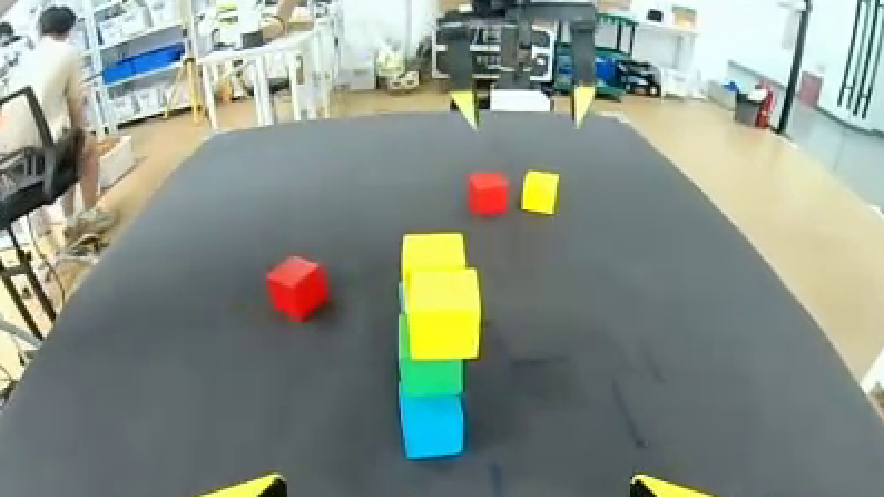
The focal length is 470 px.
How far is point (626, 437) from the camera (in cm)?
25.2
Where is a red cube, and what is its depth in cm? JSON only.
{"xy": [299, 279], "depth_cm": 30.7}
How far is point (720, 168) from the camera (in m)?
2.59
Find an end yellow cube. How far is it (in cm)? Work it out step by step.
Location: (424, 250)
Edge pixels: (400, 258), (463, 255)
Apparent span = sqrt((463 - 400)^2 + (258 - 255)^2) = 63 px
Actual span ≈ 3.0 cm
Depth = focal length * actual span / apparent span = 470 * 3.0 / 63 = 22.4 cm
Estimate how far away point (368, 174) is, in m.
0.50
